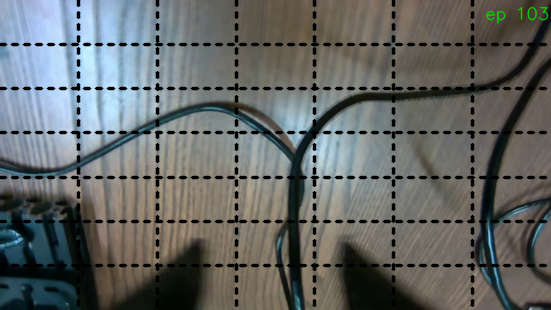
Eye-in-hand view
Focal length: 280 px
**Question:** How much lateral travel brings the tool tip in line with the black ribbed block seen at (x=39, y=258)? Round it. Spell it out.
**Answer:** eighteen centimetres left

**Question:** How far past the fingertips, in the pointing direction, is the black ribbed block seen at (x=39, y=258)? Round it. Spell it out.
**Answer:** eight centimetres

